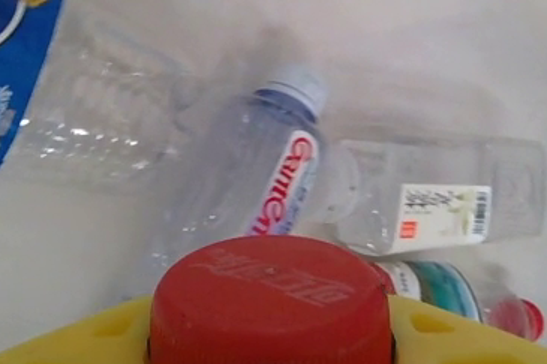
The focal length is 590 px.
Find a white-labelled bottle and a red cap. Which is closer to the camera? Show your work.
White-labelled bottle: at (397, 196), depth: about 30.7 cm
Red cap: at (270, 334), depth: about 6.5 cm
Depths: 6.5 < 30.7
Closer: red cap
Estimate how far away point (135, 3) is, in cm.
27.2
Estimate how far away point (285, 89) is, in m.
0.275
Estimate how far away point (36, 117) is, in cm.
20.0
